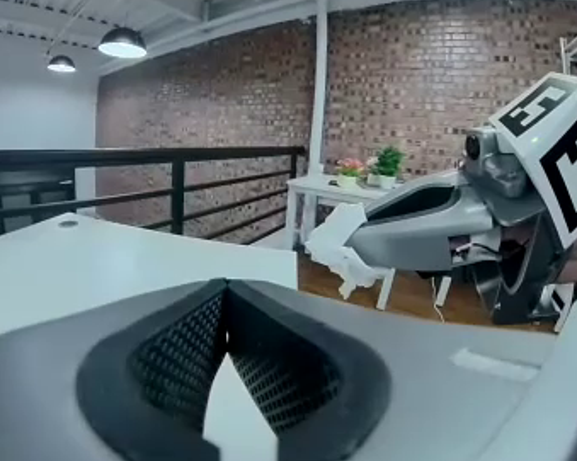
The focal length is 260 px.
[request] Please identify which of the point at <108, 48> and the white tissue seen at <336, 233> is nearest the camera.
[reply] white tissue seen at <336, 233>
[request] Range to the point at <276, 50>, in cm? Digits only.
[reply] 241.3
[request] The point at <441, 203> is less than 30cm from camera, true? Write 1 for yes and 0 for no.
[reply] 1
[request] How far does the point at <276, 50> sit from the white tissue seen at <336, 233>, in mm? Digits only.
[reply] 2983
